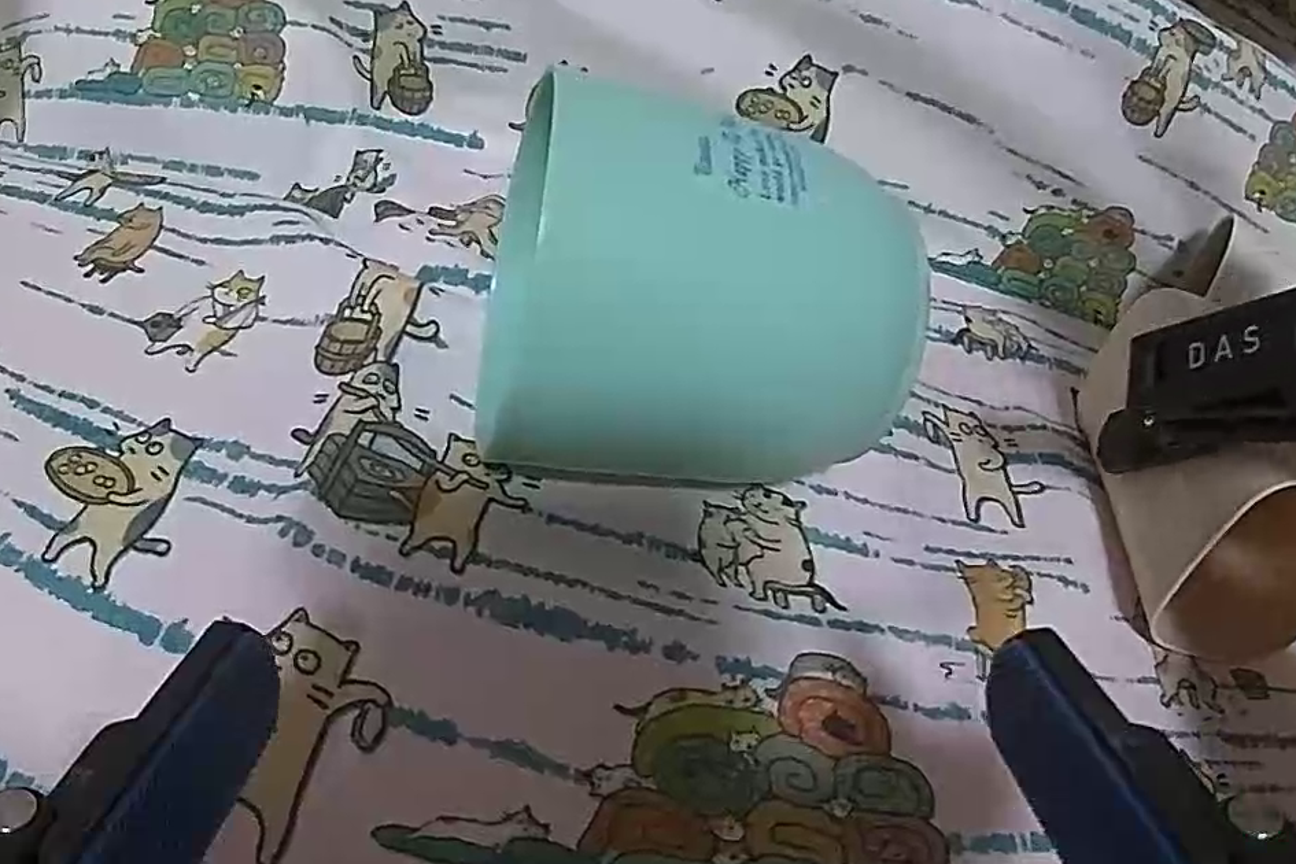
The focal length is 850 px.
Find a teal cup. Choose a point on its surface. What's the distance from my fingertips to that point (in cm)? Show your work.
Where the fingertips would meet: at (625, 606), depth ≈ 13.1 cm
Teal cup: at (711, 296), depth ≈ 15.7 cm
Ahead = object depth - fingertip depth = 15.7 - 13.1 = 2.6 cm
Right of the fingertips ≈ 1.6 cm
Down from the fingertips ≈ -5.2 cm
Distance = √(ahead² + right² + down²) = √(2.6² + 1.6² + (-5.2)²) = 6.0 cm
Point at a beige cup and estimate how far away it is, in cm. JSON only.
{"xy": [1251, 538], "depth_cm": 19.4}
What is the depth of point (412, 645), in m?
0.160
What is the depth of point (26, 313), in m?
0.208
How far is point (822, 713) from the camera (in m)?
0.166
